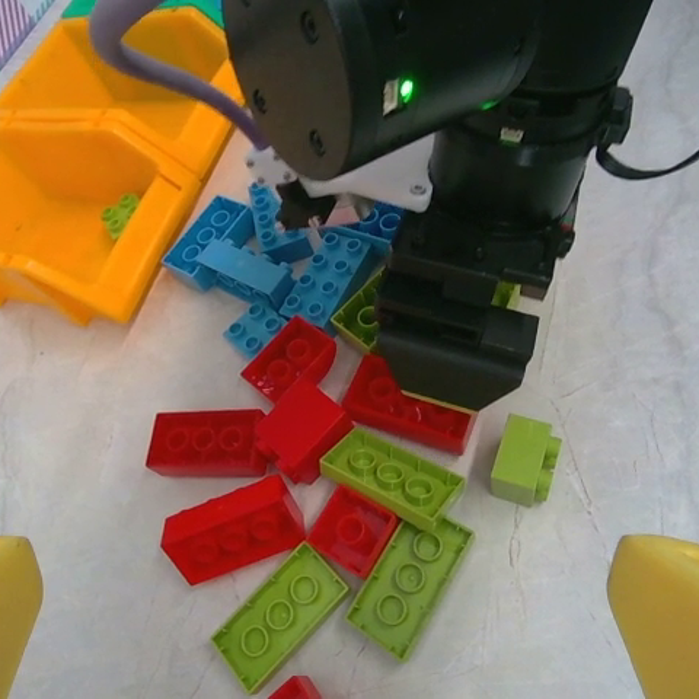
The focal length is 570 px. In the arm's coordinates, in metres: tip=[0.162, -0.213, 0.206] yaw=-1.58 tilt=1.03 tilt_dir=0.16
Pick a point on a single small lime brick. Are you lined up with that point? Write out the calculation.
Single small lime brick: at (526, 455)
Where the gripper would land if lowered straight down: (444, 651)
Gap right in the picture: about 0.047 m
Gap up in the picture: about 0.073 m
Picture right, in the arm's axes = (cos(yaw), sin(yaw)) = (cos(-1.58), sin(-1.58)) = (-0.009, -1.000)
Picture up, in the arm's axes = (-sin(yaw), cos(yaw)) = (1.000, -0.009)
Move = gap right * picture right + gap up * picture up = 0.047 * (-0.009, -1.000) + 0.073 * (1.000, -0.009) = (0.073, -0.048) m
Goal = tip + move = (0.162, -0.213) + (0.073, -0.048) = (0.235, -0.261) m
Distance to move = sqrt(0.073^2 + (-0.048)^2) = 0.087 m
Lined up (within 0.02 m)? 0.087 >= 0.02, so no
